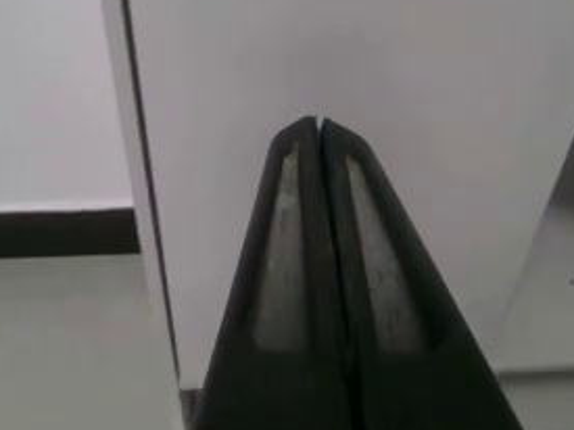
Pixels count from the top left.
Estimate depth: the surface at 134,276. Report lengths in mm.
834 millimeters
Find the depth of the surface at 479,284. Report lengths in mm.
509 millimeters
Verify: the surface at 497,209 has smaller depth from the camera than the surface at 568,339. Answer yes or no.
Yes
